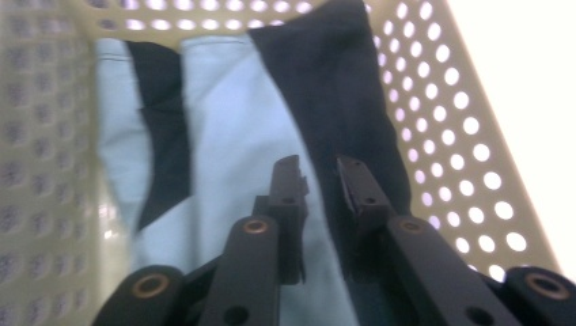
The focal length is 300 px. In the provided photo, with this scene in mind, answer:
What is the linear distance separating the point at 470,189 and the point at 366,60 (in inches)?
4.33

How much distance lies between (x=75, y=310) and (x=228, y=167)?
95mm

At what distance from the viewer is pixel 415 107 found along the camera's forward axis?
0.625ft

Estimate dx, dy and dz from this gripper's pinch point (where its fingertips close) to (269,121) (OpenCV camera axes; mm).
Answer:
(-21, -33, 70)

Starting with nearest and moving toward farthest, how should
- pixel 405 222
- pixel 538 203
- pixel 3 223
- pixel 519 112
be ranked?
pixel 405 222, pixel 3 223, pixel 538 203, pixel 519 112

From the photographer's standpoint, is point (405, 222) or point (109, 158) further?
point (109, 158)

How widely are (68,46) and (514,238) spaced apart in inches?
9.55

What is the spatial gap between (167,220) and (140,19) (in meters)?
0.121

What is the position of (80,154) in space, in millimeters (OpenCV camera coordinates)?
(-107, -5, 151)

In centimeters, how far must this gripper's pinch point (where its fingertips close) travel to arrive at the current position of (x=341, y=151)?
7.8

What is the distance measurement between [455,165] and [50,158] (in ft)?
0.655

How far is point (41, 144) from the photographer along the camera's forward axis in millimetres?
119

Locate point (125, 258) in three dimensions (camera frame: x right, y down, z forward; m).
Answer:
(-0.089, 0.052, 0.159)

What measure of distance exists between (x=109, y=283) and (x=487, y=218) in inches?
7.85

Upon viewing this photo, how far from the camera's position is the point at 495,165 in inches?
5.70

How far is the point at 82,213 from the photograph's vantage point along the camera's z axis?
0.144 m

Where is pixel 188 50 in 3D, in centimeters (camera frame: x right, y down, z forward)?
(-6.6, -7.4, 19.4)

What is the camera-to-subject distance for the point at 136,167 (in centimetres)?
17.2

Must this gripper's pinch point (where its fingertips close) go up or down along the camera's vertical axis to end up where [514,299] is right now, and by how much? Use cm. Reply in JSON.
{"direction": "down", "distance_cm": 1.9}

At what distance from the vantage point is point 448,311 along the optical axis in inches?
1.84

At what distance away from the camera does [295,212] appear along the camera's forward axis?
0.255 feet

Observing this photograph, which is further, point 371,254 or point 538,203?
point 538,203

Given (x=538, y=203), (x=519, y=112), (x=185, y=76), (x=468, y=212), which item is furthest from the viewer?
(x=519, y=112)

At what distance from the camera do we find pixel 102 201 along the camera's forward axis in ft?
0.538

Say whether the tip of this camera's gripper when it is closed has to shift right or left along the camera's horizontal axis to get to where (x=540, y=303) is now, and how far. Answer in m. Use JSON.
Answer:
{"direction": "right", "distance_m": 0.035}

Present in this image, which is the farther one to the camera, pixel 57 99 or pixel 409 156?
pixel 409 156

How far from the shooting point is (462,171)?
0.162 m
